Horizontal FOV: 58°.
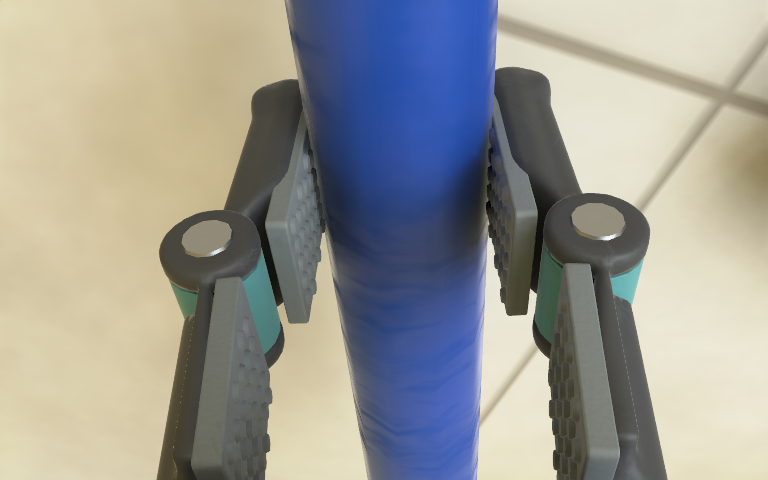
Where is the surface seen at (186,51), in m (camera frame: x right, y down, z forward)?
(-0.057, -0.055, 0.202)

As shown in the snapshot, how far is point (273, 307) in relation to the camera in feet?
0.374

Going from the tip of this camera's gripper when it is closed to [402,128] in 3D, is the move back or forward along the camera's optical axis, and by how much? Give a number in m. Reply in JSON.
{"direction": "back", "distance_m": 0.027}

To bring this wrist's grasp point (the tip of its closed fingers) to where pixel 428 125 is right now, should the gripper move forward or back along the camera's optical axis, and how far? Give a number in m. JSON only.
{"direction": "back", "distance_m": 0.027}

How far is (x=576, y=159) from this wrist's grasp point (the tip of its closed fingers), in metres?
0.110

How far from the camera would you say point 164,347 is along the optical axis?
11.60 inches

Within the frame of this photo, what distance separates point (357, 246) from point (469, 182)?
0.024 meters

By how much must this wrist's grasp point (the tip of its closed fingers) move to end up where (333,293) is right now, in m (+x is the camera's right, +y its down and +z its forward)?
(-0.023, 0.035, 0.136)

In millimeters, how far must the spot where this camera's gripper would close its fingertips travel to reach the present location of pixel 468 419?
73

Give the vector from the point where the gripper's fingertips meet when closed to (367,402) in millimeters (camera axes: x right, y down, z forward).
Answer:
(-8, 53, 33)

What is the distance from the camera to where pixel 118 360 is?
0.301 metres

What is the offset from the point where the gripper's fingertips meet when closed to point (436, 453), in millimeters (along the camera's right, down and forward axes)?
(10, 68, 40)

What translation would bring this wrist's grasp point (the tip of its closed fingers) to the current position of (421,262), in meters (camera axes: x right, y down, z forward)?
(0.003, 0.018, -0.007)

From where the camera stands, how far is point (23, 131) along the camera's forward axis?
221 millimetres

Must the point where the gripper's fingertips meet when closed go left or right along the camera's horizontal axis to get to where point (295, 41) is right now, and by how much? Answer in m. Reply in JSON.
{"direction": "left", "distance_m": 0.018}

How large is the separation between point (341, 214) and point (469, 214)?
0.077 ft

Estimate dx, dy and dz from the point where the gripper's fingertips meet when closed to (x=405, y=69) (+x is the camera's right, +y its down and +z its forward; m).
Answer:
(0.000, -0.011, -0.034)

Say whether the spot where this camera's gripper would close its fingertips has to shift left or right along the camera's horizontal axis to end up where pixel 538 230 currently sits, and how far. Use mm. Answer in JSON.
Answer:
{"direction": "right", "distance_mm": 22}

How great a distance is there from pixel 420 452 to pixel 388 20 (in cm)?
11.5

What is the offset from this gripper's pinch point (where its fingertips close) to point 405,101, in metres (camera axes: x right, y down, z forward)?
(0.000, -0.007, -0.030)
